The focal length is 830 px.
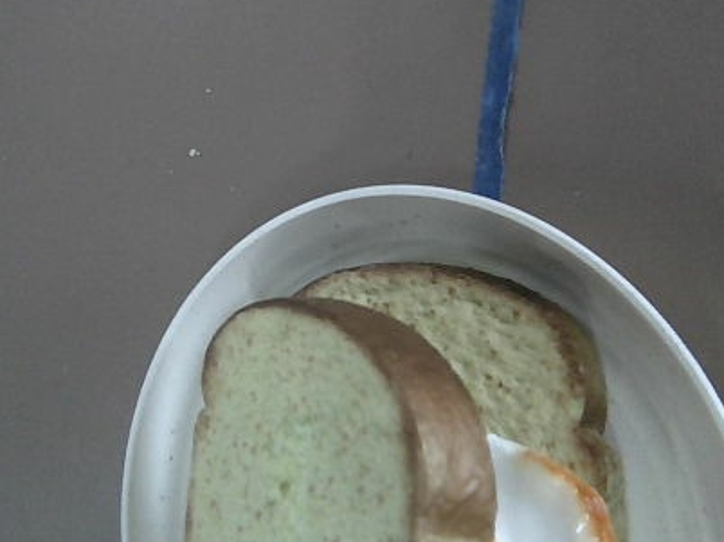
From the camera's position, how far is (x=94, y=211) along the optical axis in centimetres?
35.0

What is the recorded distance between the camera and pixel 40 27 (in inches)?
14.83

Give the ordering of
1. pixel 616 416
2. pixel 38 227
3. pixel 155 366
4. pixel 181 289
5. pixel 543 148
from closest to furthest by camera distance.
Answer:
pixel 616 416 < pixel 543 148 < pixel 155 366 < pixel 181 289 < pixel 38 227

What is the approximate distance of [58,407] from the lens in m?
0.35

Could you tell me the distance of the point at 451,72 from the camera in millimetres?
260

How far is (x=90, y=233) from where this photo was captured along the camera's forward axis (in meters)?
0.35

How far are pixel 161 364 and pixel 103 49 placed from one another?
0.15m

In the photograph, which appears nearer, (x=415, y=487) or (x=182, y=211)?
(x=415, y=487)

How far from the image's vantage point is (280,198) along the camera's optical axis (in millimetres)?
295

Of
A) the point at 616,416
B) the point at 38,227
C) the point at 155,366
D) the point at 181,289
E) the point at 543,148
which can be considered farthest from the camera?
the point at 38,227

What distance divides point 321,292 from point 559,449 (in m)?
0.08

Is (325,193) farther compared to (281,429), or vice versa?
(325,193)

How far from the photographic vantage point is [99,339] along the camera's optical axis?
0.34m

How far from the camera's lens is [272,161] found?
0.30 m

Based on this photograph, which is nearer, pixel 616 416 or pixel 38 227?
pixel 616 416

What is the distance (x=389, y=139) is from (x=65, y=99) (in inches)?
6.73

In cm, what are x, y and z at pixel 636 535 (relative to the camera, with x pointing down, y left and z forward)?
(6.7, -7.0, 21.5)

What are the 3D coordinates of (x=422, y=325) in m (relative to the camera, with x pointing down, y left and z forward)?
(0.015, -0.017, 0.233)

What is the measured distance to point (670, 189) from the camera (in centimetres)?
22.3

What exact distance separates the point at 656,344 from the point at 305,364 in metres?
0.09

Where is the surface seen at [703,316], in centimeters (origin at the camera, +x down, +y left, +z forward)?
(1.2, -8.8, 21.7)

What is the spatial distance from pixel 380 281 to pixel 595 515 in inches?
3.35

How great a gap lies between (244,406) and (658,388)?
0.10 meters
